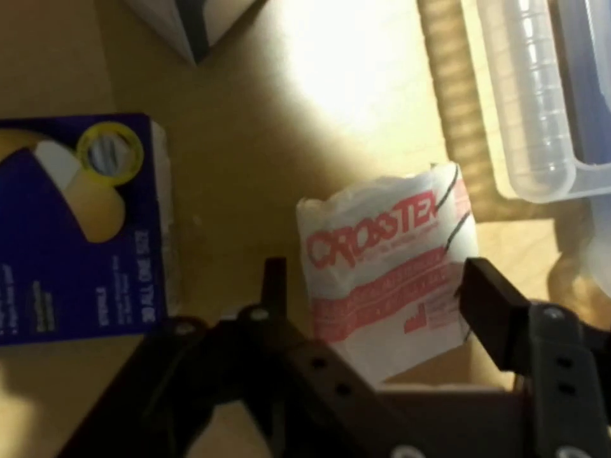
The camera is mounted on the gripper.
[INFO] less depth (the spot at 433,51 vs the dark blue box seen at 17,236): dark blue box seen at 17,236
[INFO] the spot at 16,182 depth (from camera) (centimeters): 13.9
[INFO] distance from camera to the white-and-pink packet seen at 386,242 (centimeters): 15.8
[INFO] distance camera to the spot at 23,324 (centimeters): 14.3
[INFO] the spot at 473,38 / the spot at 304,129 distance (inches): 3.0
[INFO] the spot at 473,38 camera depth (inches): 7.5
